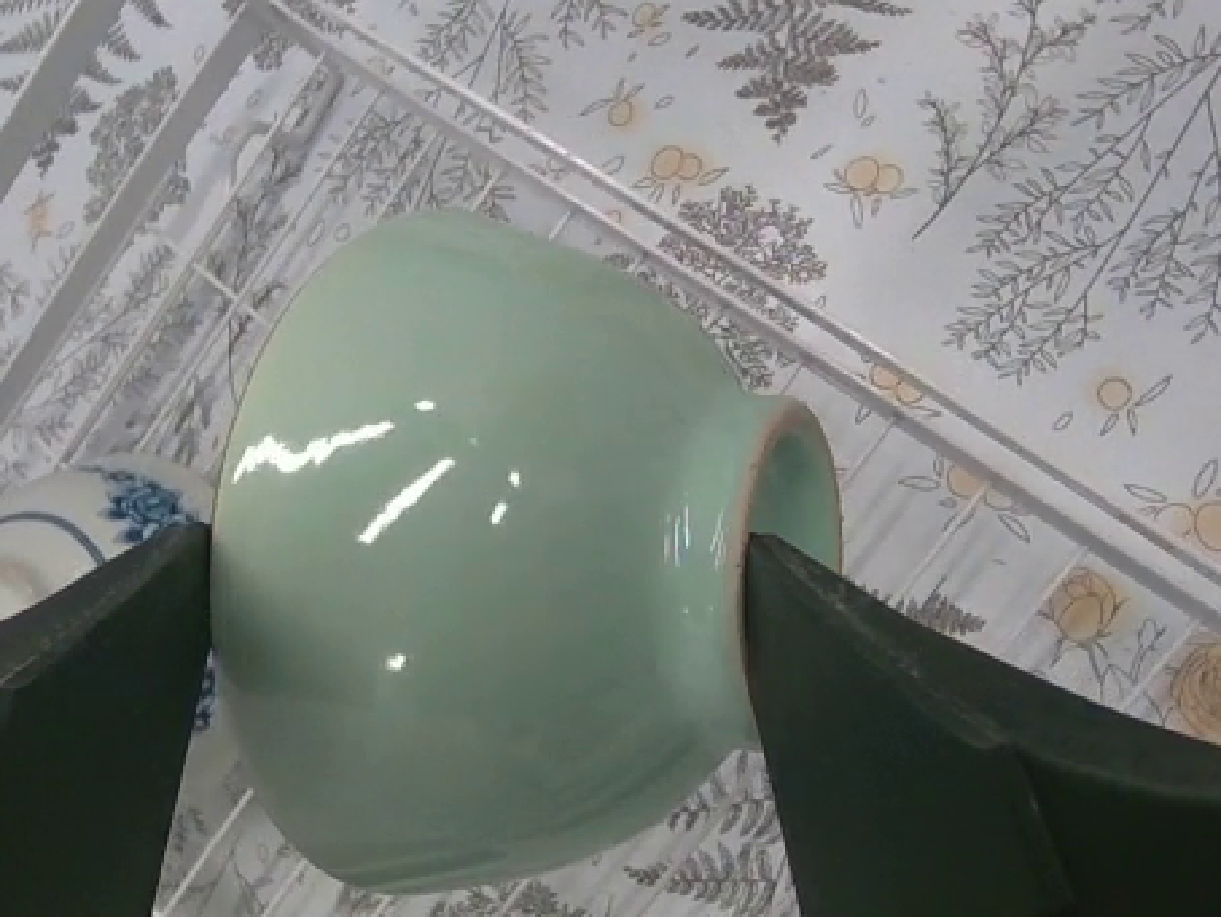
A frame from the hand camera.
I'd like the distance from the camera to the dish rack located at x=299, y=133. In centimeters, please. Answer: 39.2 cm.
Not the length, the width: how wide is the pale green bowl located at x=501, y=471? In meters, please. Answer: 0.077 m.
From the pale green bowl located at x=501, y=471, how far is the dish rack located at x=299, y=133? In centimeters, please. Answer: 29.0 cm.
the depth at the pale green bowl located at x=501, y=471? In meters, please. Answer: 0.135 m.
